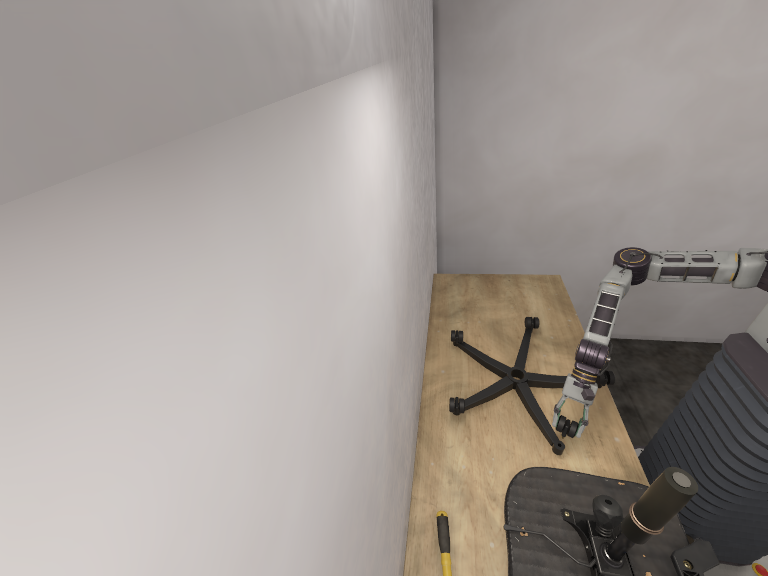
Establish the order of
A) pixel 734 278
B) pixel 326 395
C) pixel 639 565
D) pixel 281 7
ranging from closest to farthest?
pixel 281 7 < pixel 326 395 < pixel 639 565 < pixel 734 278

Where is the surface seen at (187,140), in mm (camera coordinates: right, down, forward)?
(-88, -66, 144)

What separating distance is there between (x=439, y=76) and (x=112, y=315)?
76.43 inches

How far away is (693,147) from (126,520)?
242.4 centimetres

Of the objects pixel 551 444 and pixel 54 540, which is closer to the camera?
pixel 54 540

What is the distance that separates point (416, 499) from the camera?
3.263 ft

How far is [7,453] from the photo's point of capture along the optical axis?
0.09m

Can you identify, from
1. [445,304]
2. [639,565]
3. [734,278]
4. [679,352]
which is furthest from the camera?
[679,352]

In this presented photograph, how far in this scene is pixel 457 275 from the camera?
6.209 feet

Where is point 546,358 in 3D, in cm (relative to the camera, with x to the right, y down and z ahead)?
(68.5, 29.7, 135.6)

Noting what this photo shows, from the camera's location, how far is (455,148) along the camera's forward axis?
1.86m

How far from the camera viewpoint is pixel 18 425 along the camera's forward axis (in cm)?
8.9

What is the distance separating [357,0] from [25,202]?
43.7cm

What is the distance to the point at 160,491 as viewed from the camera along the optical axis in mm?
134

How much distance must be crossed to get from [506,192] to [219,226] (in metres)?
2.06

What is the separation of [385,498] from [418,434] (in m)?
0.57

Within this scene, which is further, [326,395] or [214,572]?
[326,395]

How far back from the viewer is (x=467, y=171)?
6.324ft

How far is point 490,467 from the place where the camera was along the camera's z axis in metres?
1.04

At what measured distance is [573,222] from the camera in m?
2.00

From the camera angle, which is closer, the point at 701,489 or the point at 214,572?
the point at 214,572

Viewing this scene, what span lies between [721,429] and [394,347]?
1.06m

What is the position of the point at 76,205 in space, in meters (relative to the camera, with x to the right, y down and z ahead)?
(-0.097, -0.026, 0.102)
